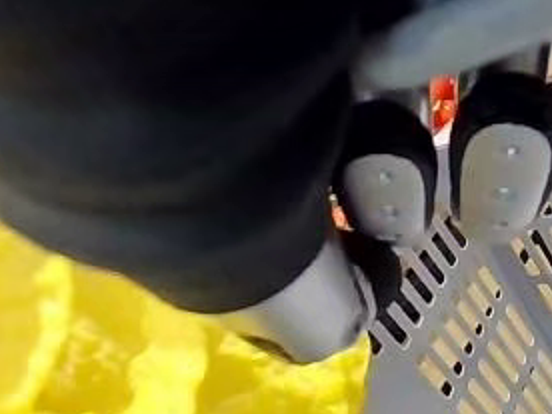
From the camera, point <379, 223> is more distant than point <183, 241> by 3 cm.
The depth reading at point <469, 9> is 6 cm.
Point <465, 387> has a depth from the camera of 29 cm.
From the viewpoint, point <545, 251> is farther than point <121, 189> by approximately 26 cm.
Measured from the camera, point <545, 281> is 32 cm away.
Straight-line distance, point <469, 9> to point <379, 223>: 5 cm.
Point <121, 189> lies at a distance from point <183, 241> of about 1 cm.
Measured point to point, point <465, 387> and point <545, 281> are 8 cm apart.
